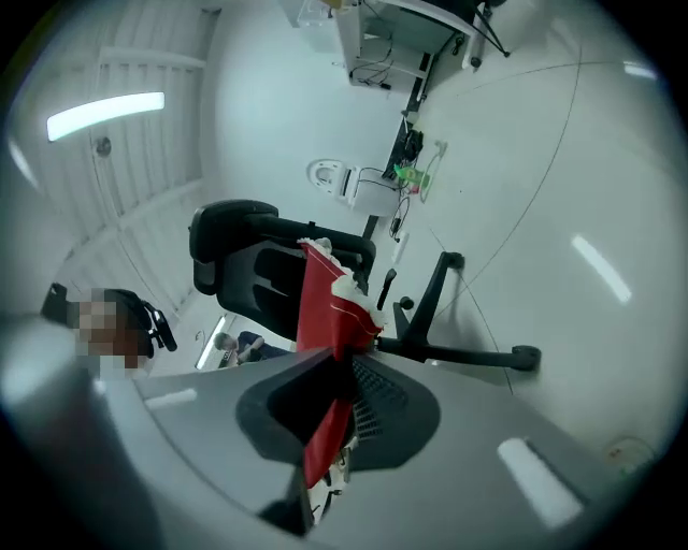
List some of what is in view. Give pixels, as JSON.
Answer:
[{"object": "red tablecloth", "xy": [323, 306]}]

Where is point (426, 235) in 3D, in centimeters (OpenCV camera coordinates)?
(42.3, -17.5, 80.4)

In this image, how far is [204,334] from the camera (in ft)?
8.75

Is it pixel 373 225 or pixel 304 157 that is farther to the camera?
pixel 373 225

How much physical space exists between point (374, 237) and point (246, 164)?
1877mm

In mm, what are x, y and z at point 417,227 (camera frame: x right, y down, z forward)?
(428, -251, 920)

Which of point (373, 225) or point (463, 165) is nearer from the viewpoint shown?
point (463, 165)

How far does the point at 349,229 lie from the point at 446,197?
5.109 feet

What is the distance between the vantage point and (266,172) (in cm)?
170.7

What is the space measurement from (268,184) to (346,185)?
3.400 feet

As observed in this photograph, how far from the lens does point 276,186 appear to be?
182.4 cm

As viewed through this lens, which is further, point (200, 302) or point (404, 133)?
point (200, 302)

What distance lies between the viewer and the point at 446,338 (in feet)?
1.64

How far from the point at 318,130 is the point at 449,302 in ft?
6.35

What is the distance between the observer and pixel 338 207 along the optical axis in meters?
1.97

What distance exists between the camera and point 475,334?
0.38 m

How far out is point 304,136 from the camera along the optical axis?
1445 millimetres

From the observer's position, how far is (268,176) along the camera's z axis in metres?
1.74
